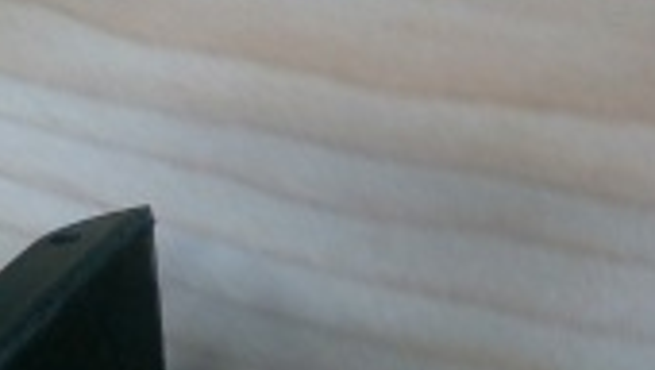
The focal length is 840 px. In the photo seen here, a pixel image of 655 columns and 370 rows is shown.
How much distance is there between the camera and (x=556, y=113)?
0.404ft

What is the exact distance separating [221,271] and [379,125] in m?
0.032

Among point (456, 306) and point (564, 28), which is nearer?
point (456, 306)

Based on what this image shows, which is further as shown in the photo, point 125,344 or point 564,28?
point 564,28

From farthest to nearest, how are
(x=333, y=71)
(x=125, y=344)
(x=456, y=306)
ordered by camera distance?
(x=333, y=71) > (x=456, y=306) > (x=125, y=344)

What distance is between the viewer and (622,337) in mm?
105

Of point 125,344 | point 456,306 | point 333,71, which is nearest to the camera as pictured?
point 125,344

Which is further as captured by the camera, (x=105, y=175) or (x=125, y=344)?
(x=105, y=175)

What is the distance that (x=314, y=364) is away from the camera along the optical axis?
10.6 cm

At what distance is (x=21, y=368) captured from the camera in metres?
0.067

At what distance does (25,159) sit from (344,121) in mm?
46

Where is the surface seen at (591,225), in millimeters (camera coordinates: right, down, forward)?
(37, 6, 113)

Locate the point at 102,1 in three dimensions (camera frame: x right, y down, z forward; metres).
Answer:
(-0.036, -0.029, 0.140)

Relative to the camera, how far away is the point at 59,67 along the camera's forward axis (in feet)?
0.437

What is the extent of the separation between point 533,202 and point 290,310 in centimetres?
3.7

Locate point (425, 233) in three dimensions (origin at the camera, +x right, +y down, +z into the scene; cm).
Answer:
(1.4, 0.7, 11.5)

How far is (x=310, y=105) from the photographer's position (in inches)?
4.99

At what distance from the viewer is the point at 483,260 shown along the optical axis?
11.2 centimetres

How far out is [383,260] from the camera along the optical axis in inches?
4.45

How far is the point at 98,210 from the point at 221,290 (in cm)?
2.2

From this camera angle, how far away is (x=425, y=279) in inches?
4.38

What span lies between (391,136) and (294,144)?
1.4 cm
